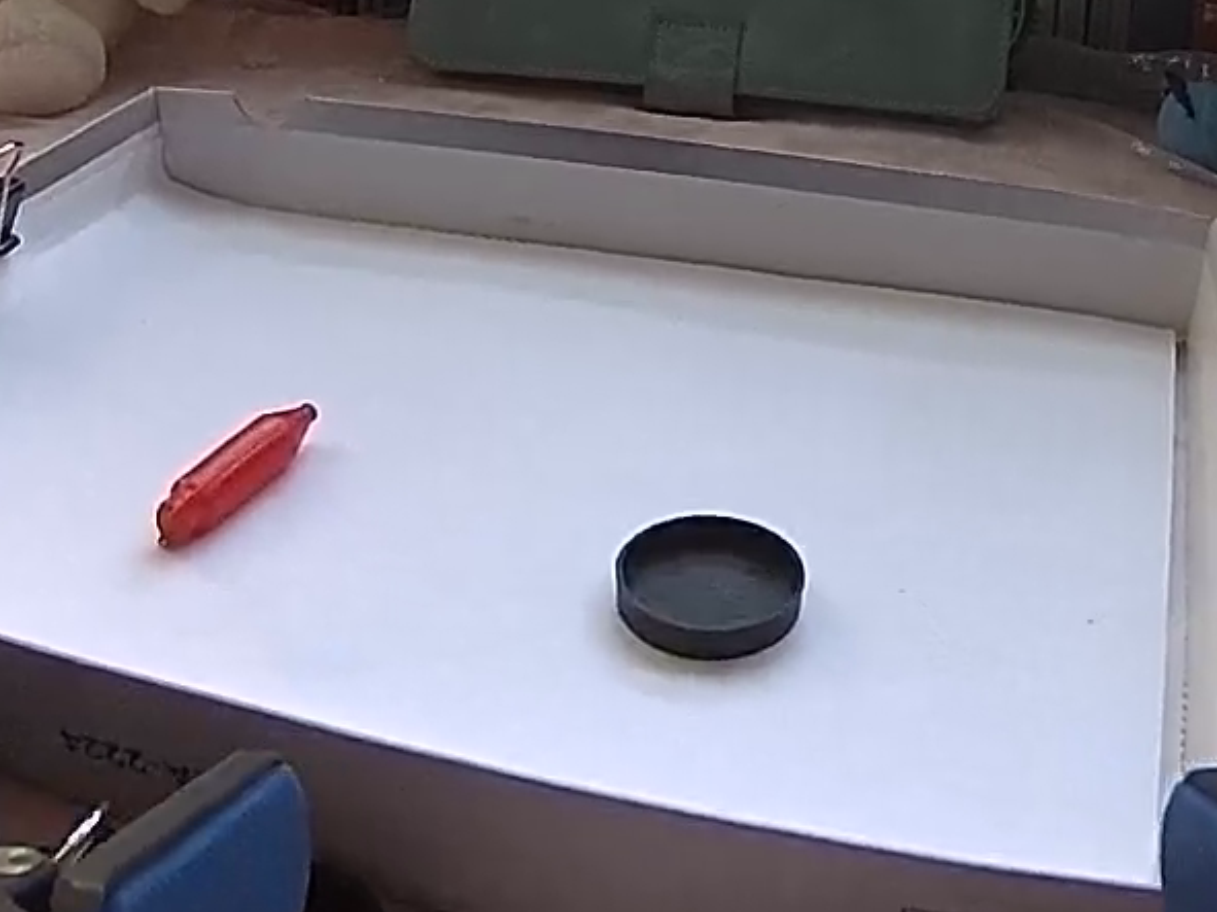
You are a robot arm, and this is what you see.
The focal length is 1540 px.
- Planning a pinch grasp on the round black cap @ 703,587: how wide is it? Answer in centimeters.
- Looks like 3.4cm.
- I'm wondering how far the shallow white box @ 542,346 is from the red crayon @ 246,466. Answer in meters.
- Looks like 0.091m.
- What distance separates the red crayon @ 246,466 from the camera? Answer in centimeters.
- Its depth is about 29.6cm.
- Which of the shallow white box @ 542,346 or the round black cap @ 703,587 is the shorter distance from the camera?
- The round black cap is closer.
